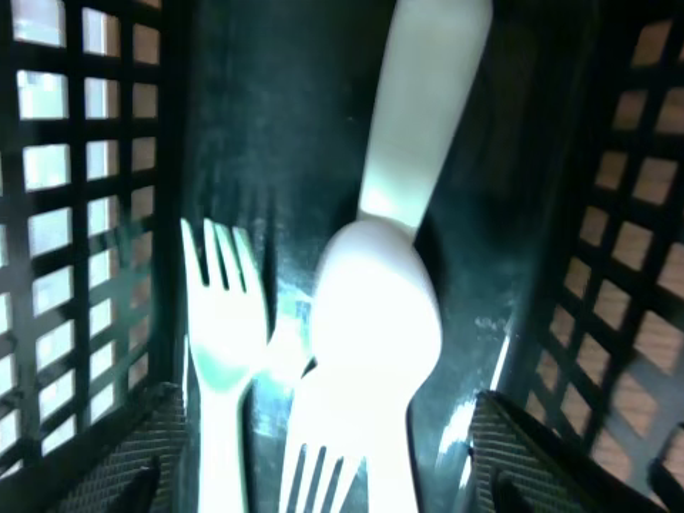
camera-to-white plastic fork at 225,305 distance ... 13.3 cm
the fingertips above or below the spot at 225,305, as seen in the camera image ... below
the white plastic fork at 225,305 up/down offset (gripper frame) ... up 0.3 cm
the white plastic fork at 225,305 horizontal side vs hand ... left
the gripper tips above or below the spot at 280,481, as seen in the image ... above
